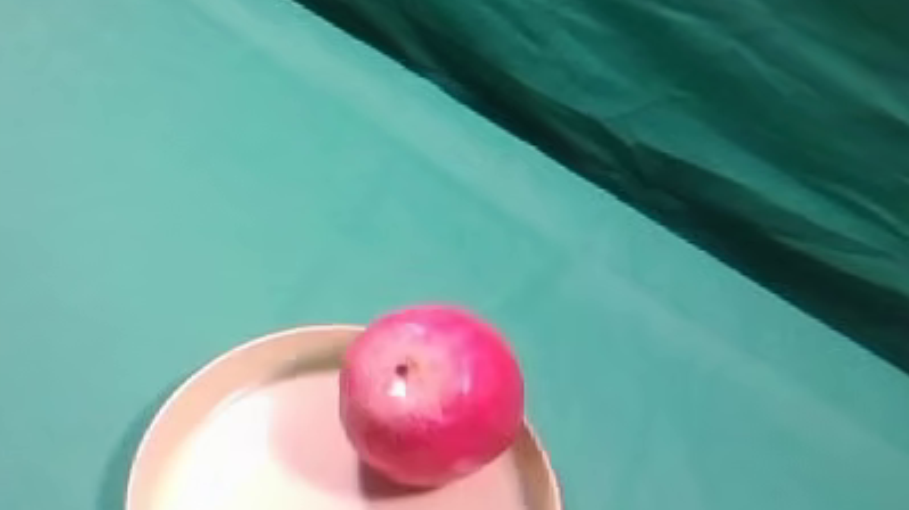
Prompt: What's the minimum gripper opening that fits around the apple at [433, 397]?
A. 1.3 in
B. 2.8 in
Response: B

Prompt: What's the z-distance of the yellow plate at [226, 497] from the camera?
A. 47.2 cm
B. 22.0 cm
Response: A

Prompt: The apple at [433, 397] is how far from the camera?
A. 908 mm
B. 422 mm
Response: B

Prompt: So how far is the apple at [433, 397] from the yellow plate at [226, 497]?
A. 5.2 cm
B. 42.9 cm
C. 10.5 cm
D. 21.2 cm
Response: C

